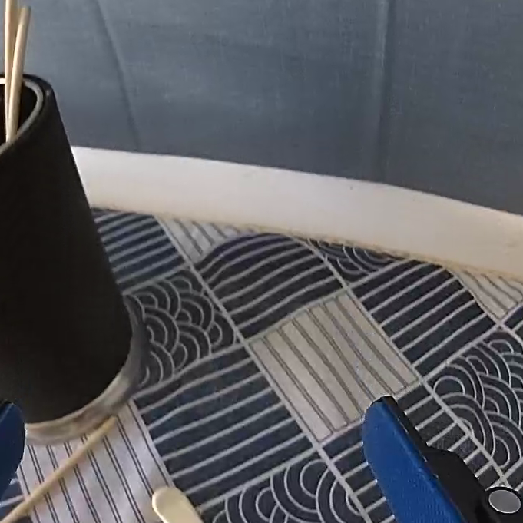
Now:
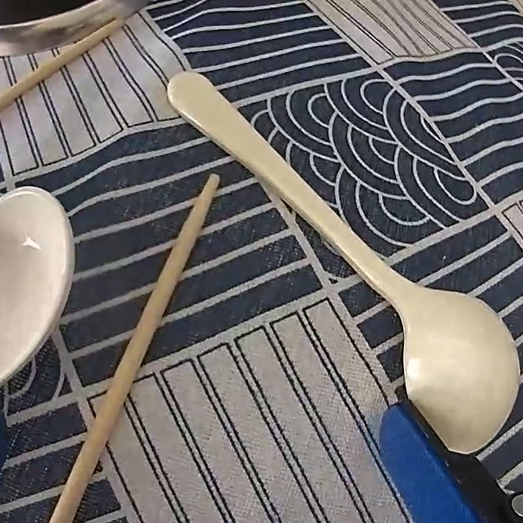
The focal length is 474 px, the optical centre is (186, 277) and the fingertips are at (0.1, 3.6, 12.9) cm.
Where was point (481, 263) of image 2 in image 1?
out of view
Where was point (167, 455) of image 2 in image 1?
out of view
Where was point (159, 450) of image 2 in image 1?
out of view
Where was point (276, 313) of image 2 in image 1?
out of view
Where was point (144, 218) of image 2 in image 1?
out of view
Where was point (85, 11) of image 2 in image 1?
[85, 410]
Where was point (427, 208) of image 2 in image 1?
out of view
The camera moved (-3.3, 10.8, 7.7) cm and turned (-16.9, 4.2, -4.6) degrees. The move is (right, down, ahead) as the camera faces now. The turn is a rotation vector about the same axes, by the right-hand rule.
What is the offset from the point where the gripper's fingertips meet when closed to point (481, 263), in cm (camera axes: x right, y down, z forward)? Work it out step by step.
Same point in image 1: out of view, so can't triangulate
Estimated depth ≈ 13.2 cm
Right of the camera ≈ 9.6 cm
Down from the camera ≈ -0.4 cm
From the fingertips = (right, down, depth) - fingertips = (9.6, -0.4, 13.2) - (0.1, 3.6, 12.9) = (9.5, -4.0, 0.3) cm
Between the fingers? no
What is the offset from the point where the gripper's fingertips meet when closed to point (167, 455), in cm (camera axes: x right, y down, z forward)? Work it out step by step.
Same point in image 1: out of view, so can't triangulate
Estimated depth ≈ 11.2 cm
Right of the camera ≈ -0.5 cm
Down from the camera ≈ 4.4 cm
From the fingertips = (right, down, depth) - fingertips = (-0.5, 4.4, 11.2) - (0.1, 3.6, 12.9) = (-0.6, 0.8, -1.7) cm
Between the fingers? yes
